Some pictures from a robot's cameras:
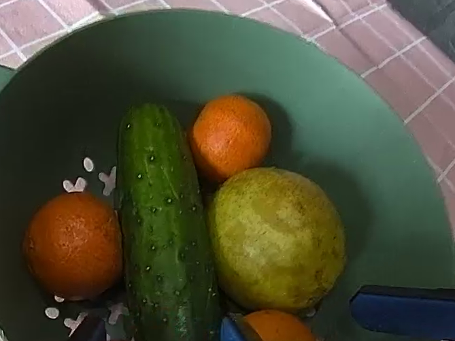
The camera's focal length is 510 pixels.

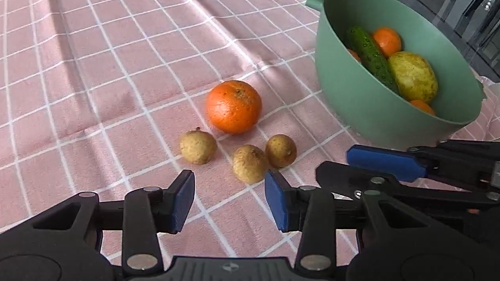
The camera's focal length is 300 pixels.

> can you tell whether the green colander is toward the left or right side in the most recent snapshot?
Right.
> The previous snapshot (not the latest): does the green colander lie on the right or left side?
Left.
